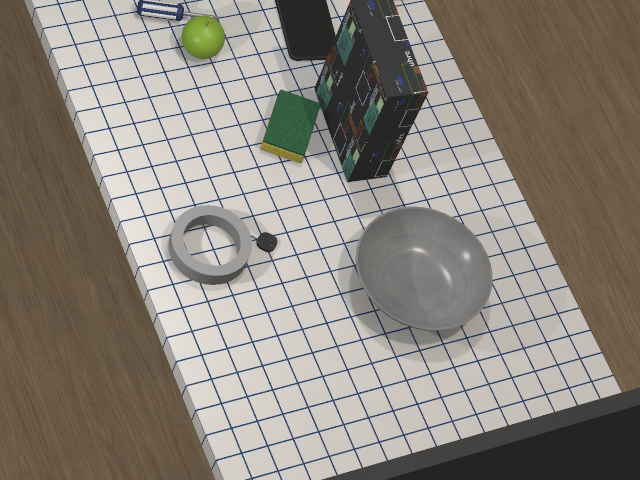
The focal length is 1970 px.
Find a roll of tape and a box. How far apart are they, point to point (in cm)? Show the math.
Roll of tape: pixel (200, 268), depth ≈ 253.0 cm
Box: pixel (370, 89), depth ≈ 256.2 cm
Difference in the image plane ≈ 31.9 cm
Depth difference = 256.2 - 253.0 = 3.2 cm
Total distance = √(difference in the image plane² + depth difference²) = √(31.9² + 3.2²) = 32.1 cm
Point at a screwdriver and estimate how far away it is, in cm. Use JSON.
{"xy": [164, 10], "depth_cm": 273.3}
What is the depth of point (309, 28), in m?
2.796
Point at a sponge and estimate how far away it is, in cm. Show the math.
Location: (290, 126)
Opposite edges: (270, 119), (311, 133)
Size in pixels = √((311 - 270)² + (133 - 119)²) = 43 px
True size ≈ 5.8 cm
Depth = focal length × true size / size in pixels = 1970 × 5.8 / 43 = 265.7 cm
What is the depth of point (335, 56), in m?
2.661
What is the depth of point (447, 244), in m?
2.648
